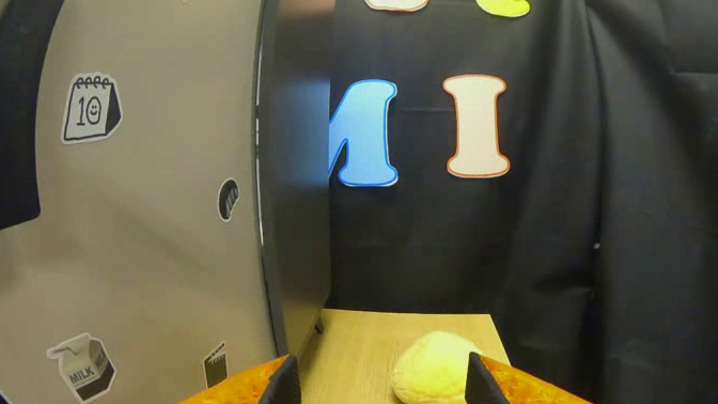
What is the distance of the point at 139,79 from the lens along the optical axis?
17.4cm

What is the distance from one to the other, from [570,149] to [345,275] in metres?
0.693

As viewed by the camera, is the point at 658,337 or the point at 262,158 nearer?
the point at 262,158

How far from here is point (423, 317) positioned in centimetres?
78.0

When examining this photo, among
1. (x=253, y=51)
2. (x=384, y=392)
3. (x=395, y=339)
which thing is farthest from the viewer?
(x=395, y=339)

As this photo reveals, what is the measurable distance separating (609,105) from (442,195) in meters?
0.515

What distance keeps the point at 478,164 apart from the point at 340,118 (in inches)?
14.39

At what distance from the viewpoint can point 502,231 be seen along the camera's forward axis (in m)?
0.825

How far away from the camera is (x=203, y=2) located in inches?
8.67

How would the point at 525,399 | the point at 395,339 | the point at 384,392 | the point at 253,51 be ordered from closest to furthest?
the point at 525,399 < the point at 253,51 < the point at 384,392 < the point at 395,339

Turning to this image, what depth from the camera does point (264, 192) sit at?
37.4 cm

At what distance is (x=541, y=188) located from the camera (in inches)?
31.24

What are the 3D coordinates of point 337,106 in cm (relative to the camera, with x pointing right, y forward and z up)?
(-5.6, 82.0, 27.0)

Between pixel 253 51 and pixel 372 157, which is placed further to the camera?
pixel 372 157

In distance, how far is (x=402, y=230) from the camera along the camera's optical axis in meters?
0.850

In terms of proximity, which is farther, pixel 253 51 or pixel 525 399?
pixel 253 51

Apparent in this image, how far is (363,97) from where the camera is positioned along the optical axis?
815 mm

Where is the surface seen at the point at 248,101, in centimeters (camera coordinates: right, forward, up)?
(-11.8, 33.6, 12.2)

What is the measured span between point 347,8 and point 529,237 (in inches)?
34.05

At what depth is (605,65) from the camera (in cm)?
65.4

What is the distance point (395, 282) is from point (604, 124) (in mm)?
718

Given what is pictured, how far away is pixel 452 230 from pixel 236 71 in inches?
27.03

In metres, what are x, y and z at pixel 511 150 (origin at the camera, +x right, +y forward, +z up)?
(0.384, 0.800, 0.154)
